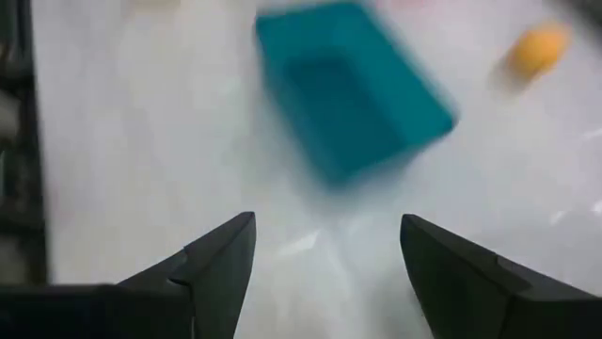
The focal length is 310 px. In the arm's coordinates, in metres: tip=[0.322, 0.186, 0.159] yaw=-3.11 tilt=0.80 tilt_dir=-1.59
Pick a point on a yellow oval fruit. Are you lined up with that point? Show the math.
Yellow oval fruit: at (540, 47)
Where the gripper would land if it went straight down: (305, 277)
Gap right in the image ≈ 0.284 m
Gap up in the image ≈ 0.261 m
Image right, in the arm's axes = (cos(yaw), sin(yaw)) = (cos(-3.11), sin(-3.11)) = (-1.000, -0.032)
Image up, in the arm's axes = (-sin(yaw), cos(yaw)) = (0.032, -1.000)
Move = gap right · image right + gap up · image up = 0.284 · (-1.000, -0.032) + 0.261 · (0.032, -1.000) = (-0.276, -0.270) m
Target = tip + move = (0.322, 0.186) + (-0.276, -0.270) = (0.046, -0.084) m
Length of the move = √((-0.276)² + (-0.270)²) = 0.386 m
Lined up (within 0.02 m)? 0.386 ≥ 0.02, so no
